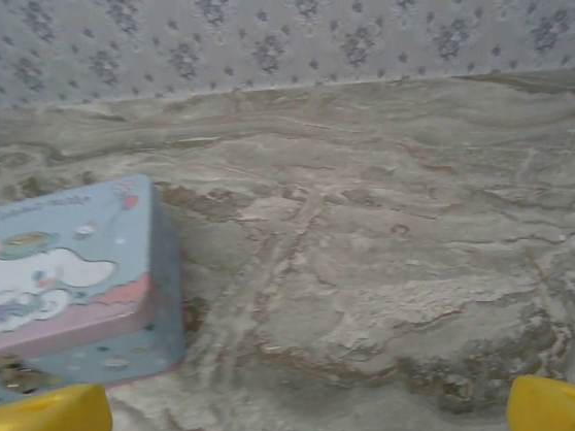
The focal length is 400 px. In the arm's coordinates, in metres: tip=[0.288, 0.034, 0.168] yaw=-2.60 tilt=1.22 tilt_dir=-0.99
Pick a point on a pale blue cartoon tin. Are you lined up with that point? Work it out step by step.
Pale blue cartoon tin: at (77, 283)
Where the gripper would land if lowered vertically: below the picture
Gap right in the picture ~ -0.142 m
Gap up in the picture ~ 0.110 m
Picture right, in the arm's axes = (cos(yaw), sin(yaw)) = (cos(-2.60), sin(-2.60)) = (-0.857, -0.516)
Picture up, in the arm's axes = (-sin(yaw), cos(yaw)) = (0.516, -0.857)
Move = gap right * picture right + gap up * picture up = -0.142 * (-0.857, -0.516) + 0.110 * (0.516, -0.857) = (0.178, -0.021) m
Target = tip + move = (0.288, 0.034) + (0.178, -0.021) = (0.466, 0.013) m
Length of the move = sqrt(0.178**2 + (-0.021)**2) = 0.179 m
Lined up (within 0.02 m)? 0.179 >= 0.02, so no
